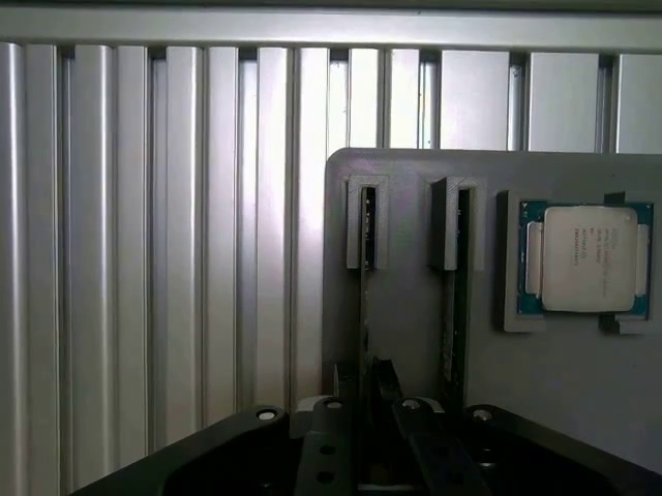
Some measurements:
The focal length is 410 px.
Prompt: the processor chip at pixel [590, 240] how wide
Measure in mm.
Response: 38 mm.

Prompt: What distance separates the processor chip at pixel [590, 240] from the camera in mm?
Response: 159 mm.

